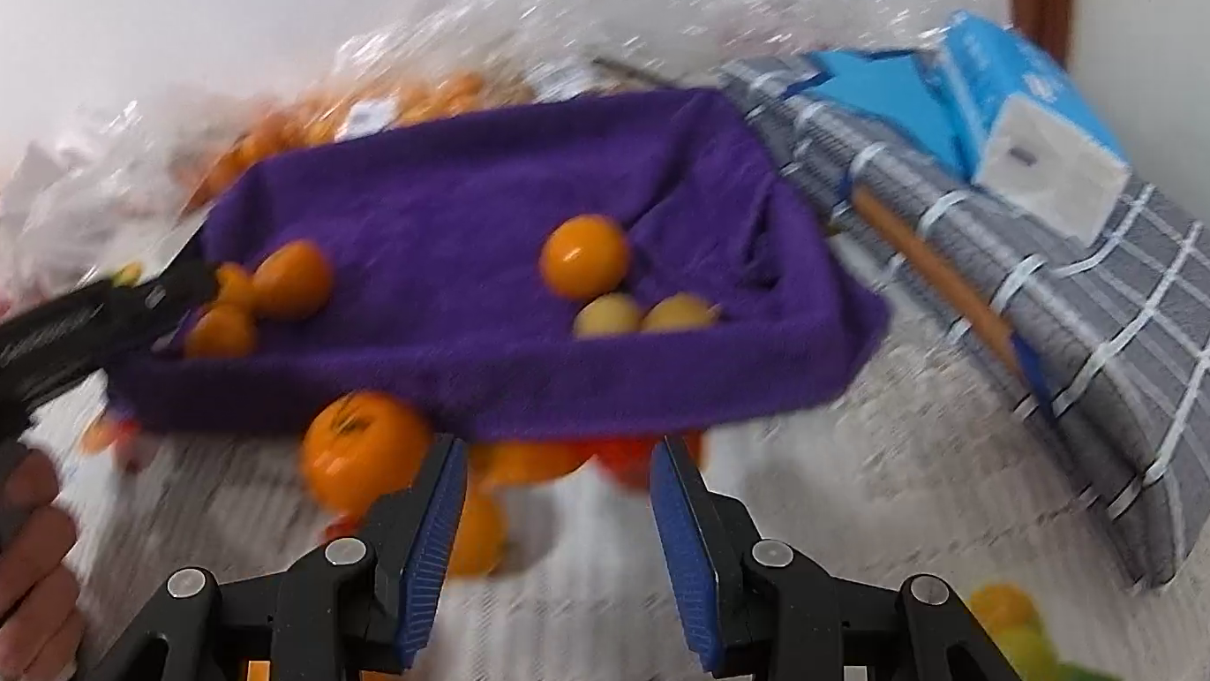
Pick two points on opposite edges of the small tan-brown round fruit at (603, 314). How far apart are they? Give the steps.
True span ≈ 2.3 cm
Opposite edges: (575, 318), (641, 310)
Span in the image = sqrt((641 - 575)^2 + (318 - 310)^2) = 66 px
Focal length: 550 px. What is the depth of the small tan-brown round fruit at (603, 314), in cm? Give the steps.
Distance = focal length * true span / span in the image = 550 * 2.3 / 66 = 19.2 cm
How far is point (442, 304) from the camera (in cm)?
23.8
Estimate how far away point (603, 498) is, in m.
0.163
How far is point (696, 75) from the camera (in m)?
0.333
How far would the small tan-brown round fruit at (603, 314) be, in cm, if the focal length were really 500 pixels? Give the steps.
Distance = focal length * true span / span in the image = 500 * 2.3 / 66 = 17.4 cm
